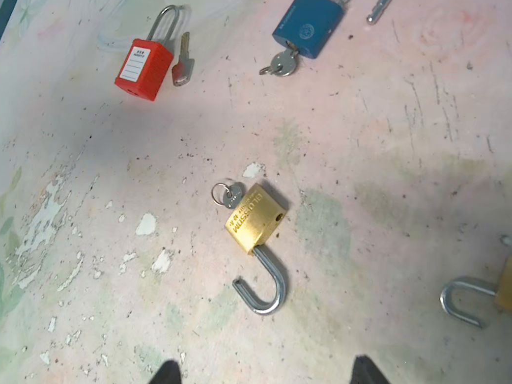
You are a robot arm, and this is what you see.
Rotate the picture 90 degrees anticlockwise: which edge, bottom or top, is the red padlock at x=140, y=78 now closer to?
bottom
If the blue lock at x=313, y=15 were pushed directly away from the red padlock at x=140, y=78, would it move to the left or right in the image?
right
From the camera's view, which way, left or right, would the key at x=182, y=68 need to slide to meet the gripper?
right
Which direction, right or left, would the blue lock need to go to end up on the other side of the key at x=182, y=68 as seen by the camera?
left
